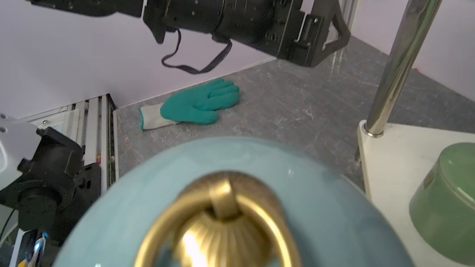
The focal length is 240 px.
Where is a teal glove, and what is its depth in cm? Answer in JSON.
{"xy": [195, 103], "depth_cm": 53.0}
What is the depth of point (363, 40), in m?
0.697
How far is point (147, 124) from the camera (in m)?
0.510
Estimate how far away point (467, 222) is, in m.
0.214
